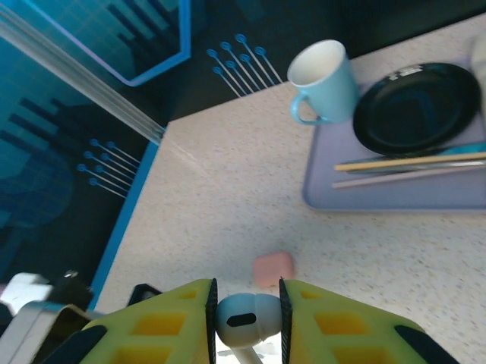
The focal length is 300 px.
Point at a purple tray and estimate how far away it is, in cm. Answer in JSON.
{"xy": [364, 193], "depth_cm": 39.0}
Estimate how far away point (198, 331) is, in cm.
6.2
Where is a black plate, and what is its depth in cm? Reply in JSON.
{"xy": [414, 106], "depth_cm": 39.3}
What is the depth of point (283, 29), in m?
0.514
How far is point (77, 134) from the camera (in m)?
0.719
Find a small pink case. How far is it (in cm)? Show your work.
Position in the image: (272, 268)
Opposite edges: (253, 273), (294, 265)
Apparent size = sqrt((294 - 253)^2 + (273 - 265)^2) = 42 px
Real size ≈ 5.9 cm
Distance from the camera = focal length * real size / apparent size = 300 * 5.9 / 42 = 42.1 cm
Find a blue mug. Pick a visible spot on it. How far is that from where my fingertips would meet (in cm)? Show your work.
Where the fingertips would meet: pixel (248, 295), depth ≈ 9.3 cm
Blue mug: pixel (323, 79), depth ≈ 38.8 cm
Ahead = object depth - fingertip depth = 38.8 - 9.3 = 29.5 cm
Right of the fingertips ≈ 10.2 cm
Down from the fingertips ≈ -17.3 cm
Total distance = sqrt(ahead^2 + right^2 + down^2) = sqrt(29.5^2 + 10.2^2 + (-17.3)^2) = 35.7 cm
